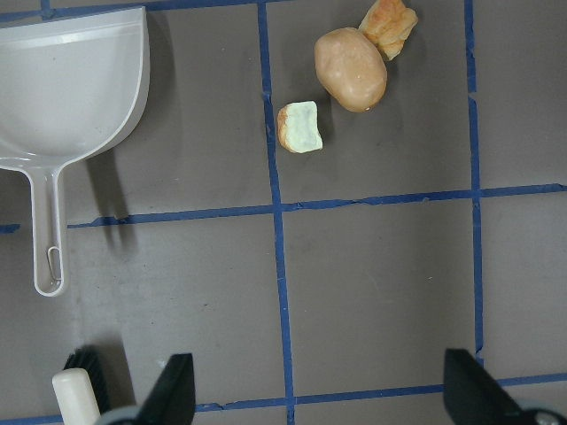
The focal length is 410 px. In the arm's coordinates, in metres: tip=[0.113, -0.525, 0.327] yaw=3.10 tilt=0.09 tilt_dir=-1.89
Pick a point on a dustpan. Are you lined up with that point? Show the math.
Dustpan: at (75, 74)
Going straight down, the gripper lands at: (290, 254)
Gap right in the picture ≈ -0.237 m
Gap up in the picture ≈ 0.211 m
Picture right, in the arm's axes = (cos(yaw), sin(yaw)) = (cos(3.10), sin(3.10)) = (-0.999, 0.042)
Picture up, in the arm's axes = (-sin(yaw), cos(yaw)) = (-0.042, -0.999)
Move = gap right · picture right + gap up · picture up = -0.237 · (-0.999, 0.042) + 0.211 · (-0.042, -0.999) = (0.228, -0.221) m
Target = tip + move = (0.113, -0.525) + (0.228, -0.221) = (0.341, -0.746) m
Length of the move = √(0.228² + (-0.221)²) = 0.318 m
Lined up (within 0.02 m)? 0.318 ≥ 0.02, so no
